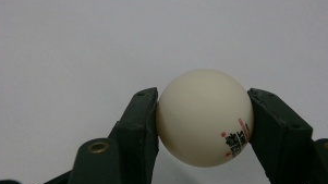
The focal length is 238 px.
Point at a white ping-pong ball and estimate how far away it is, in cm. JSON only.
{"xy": [204, 116], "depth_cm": 7.9}
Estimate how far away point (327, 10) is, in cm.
23.9
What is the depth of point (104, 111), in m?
0.158
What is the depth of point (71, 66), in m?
0.172
